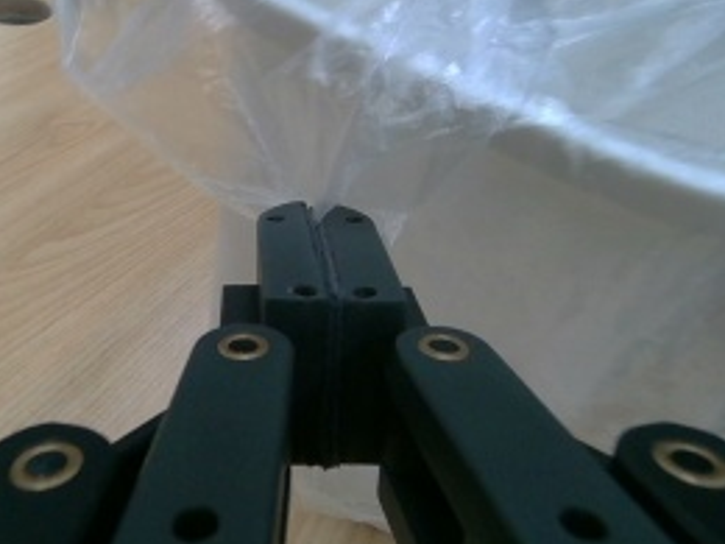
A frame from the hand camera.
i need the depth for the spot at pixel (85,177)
0.287 m
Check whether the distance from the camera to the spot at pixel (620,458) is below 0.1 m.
Yes
